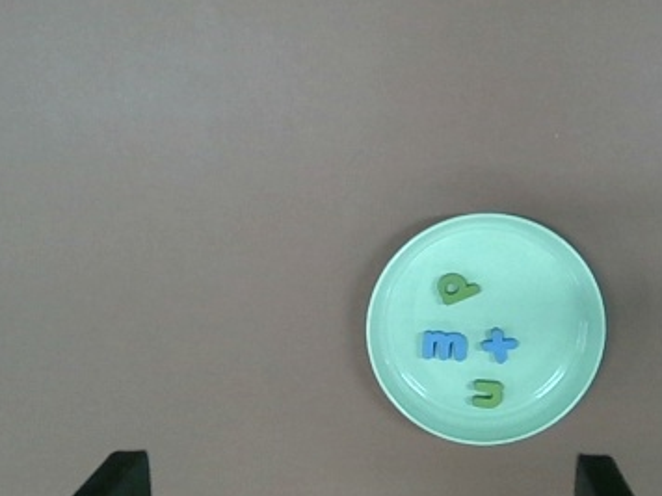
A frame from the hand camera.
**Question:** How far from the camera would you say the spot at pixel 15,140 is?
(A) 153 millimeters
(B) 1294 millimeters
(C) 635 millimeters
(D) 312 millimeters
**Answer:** C

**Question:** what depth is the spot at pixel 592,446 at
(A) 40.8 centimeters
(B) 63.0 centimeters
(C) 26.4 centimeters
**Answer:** B

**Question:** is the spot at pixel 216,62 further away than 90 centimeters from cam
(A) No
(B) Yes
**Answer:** A

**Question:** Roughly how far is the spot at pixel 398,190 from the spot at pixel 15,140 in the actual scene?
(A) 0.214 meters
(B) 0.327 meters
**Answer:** B

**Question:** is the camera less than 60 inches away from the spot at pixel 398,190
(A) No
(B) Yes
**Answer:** B

